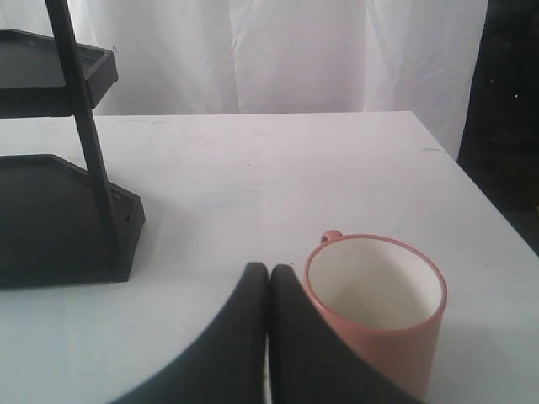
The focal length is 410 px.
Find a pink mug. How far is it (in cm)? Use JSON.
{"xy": [383, 316], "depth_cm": 29.3}
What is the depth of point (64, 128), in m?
0.693
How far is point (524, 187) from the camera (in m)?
1.773
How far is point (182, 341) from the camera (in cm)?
32.2
